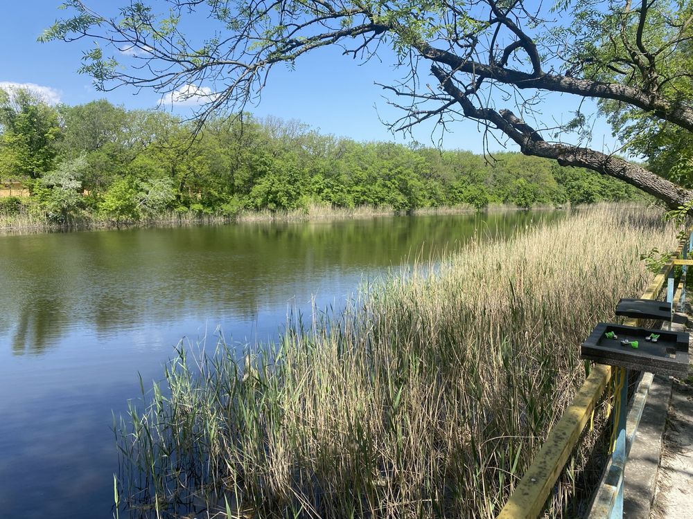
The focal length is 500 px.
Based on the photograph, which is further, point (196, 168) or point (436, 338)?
point (196, 168)

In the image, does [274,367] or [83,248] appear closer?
[274,367]

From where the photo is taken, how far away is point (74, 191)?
27.4m

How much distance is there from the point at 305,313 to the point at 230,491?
4.98 m

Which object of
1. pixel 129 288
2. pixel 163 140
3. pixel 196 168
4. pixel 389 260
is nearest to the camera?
pixel 163 140

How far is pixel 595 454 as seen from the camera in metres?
3.00

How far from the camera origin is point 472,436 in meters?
2.64

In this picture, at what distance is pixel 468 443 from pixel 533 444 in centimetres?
36

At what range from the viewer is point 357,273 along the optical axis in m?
12.8

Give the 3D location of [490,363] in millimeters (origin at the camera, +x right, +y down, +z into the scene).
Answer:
(1085, 787, 3746)

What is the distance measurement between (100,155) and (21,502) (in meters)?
31.5

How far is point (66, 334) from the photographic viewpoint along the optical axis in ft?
26.5

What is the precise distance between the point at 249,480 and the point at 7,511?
1.93 metres

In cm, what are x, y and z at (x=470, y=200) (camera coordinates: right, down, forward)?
(1371, -657, 5503)

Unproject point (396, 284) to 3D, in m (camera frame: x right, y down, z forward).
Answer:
(0.67, 0.33, 6.73)

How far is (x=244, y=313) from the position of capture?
8.98 metres

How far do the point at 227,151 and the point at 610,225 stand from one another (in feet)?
104

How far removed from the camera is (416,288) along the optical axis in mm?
6117

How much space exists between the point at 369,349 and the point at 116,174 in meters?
31.3

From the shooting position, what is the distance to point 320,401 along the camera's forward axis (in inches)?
138

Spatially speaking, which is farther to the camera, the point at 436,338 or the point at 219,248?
the point at 219,248

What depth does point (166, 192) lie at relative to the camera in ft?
105

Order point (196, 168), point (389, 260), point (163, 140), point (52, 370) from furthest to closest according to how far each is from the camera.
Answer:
point (196, 168) > point (389, 260) > point (52, 370) > point (163, 140)
